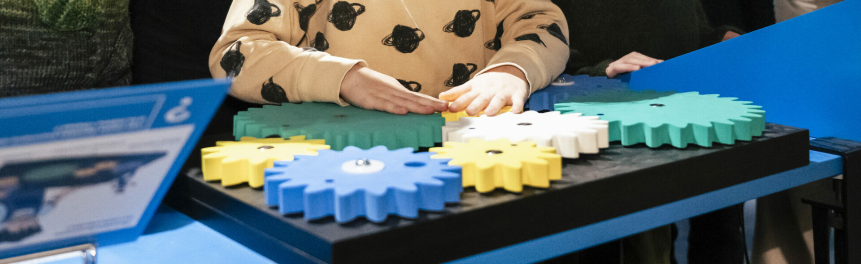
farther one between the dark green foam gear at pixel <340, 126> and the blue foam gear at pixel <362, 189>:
The dark green foam gear.
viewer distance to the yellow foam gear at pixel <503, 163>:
79.2 centimeters.
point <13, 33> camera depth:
119.5 centimeters.
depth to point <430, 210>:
74.3 centimeters.
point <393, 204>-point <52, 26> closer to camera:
Point <393, 204>.
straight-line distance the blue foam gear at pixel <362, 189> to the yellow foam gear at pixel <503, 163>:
14.4 centimeters.
